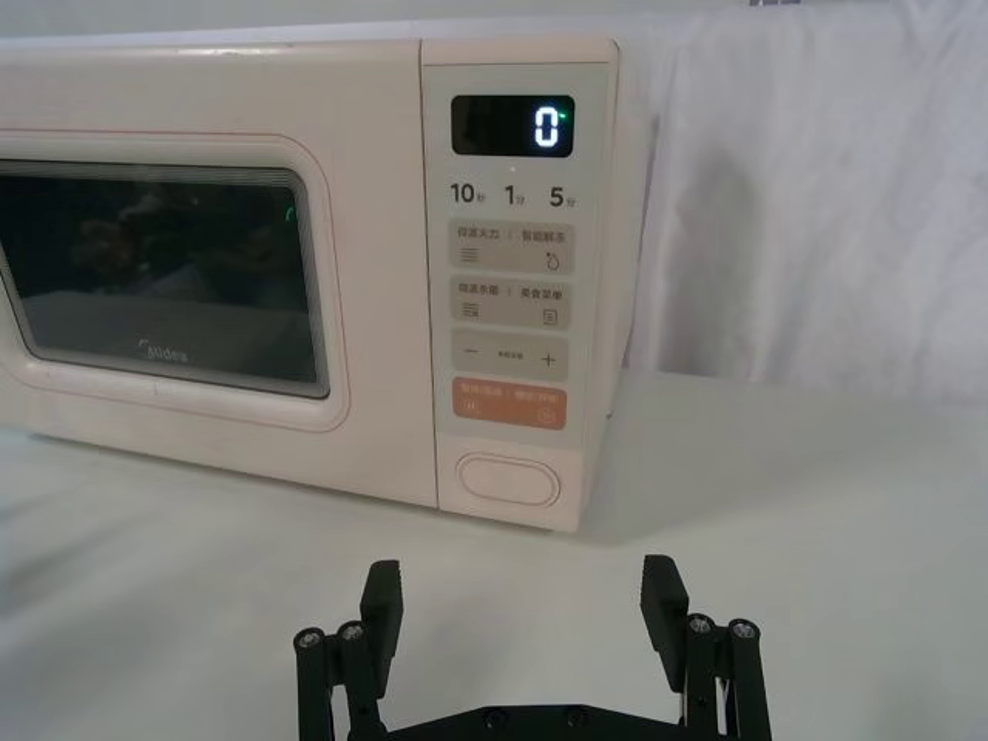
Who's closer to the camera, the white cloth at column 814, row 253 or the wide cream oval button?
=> wide cream oval button
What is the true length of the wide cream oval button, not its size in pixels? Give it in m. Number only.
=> 0.055
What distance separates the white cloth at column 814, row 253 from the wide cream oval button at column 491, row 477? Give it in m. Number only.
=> 0.410
